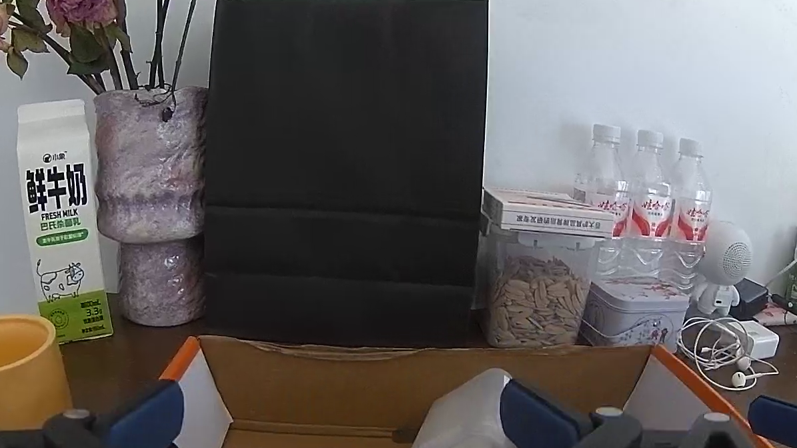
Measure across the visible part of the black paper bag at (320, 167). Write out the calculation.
Real size ≈ 25.0 cm
Endpoints: (205, 164), (483, 173)
Size in pixels = √((483 − 205)² + (173 − 164)²) = 278 px
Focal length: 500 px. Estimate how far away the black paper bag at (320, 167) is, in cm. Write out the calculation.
Depth = focal length × real size ÷ size in pixels = 500 × 25.0 ÷ 278 = 45.0 cm
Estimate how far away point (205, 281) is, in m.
0.47
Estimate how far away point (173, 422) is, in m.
0.12
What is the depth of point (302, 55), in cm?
41.7
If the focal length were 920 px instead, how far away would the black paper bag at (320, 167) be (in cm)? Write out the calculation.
Depth = focal length × real size ÷ size in pixels = 920 × 25.0 ÷ 278 = 82.7 cm
